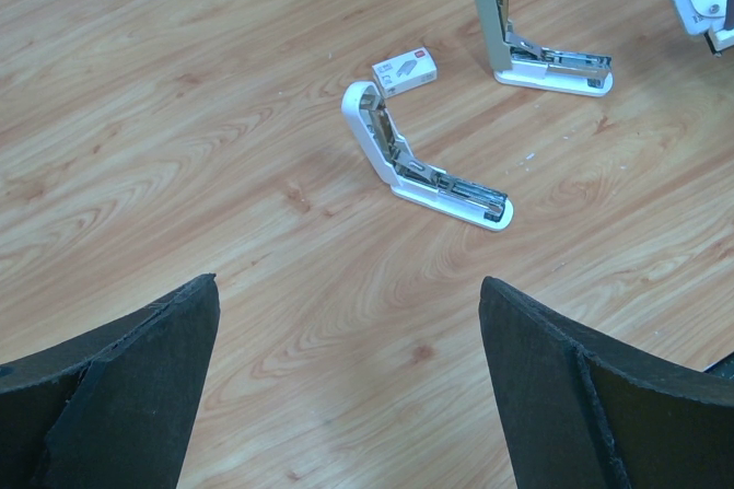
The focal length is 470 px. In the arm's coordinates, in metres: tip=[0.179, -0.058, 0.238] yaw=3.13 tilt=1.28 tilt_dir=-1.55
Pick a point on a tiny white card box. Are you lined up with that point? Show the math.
Tiny white card box: pixel (405, 70)
Where the gripper would land, going straight down: (380, 367)
Error right in the picture ~ 0.029 m
Error up in the picture ~ 0.266 m
Picture right, in the arm's axes = (cos(yaw), sin(yaw)) = (cos(3.13), sin(3.13)) = (-1.000, 0.012)
Picture up, in the arm's axes = (-sin(yaw), cos(yaw)) = (-0.012, -1.000)
Move = error right * picture right + error up * picture up = 0.029 * (-1.000, 0.012) + 0.266 * (-0.012, -1.000) = (-0.032, -0.266) m
Goal = tip + move = (0.179, -0.058) + (-0.032, -0.266) = (0.147, -0.324) m
Distance to move = sqrt((-0.032)**2 + (-0.266)**2) = 0.268 m
Lined up (within 0.02 m)? 0.268 >= 0.02, so no
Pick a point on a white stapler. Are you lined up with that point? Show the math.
White stapler: pixel (438, 188)
Where the gripper would land, going straight down: (380, 367)
Error right in the picture ~ 0.051 m
Error up in the picture ~ 0.139 m
Picture right, in the arm's axes = (cos(yaw), sin(yaw)) = (cos(3.13), sin(3.13)) = (-1.000, 0.012)
Picture up, in the arm's axes = (-sin(yaw), cos(yaw)) = (-0.012, -1.000)
Move = error right * picture right + error up * picture up = 0.051 * (-1.000, 0.012) + 0.139 * (-0.012, -1.000) = (-0.053, -0.138) m
Goal = tip + move = (0.179, -0.058) + (-0.053, -0.138) = (0.126, -0.196) m
Distance to move = sqrt((-0.053)**2 + (-0.138)**2) = 0.148 m
Lined up (within 0.02 m)? 0.148 >= 0.02, so no
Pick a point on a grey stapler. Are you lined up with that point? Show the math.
Grey stapler: pixel (548, 69)
Where the gripper would land, going straight down: (380, 367)
Error right in the picture ~ 0.158 m
Error up in the picture ~ 0.257 m
Picture right, in the arm's axes = (cos(yaw), sin(yaw)) = (cos(3.13), sin(3.13)) = (-1.000, 0.012)
Picture up, in the arm's axes = (-sin(yaw), cos(yaw)) = (-0.012, -1.000)
Move = error right * picture right + error up * picture up = 0.158 * (-1.000, 0.012) + 0.257 * (-0.012, -1.000) = (-0.161, -0.255) m
Goal = tip + move = (0.179, -0.058) + (-0.161, -0.255) = (0.018, -0.313) m
Distance to move = sqrt((-0.161)**2 + (-0.255)**2) = 0.302 m
Lined up (within 0.02 m)? 0.302 >= 0.02, so no
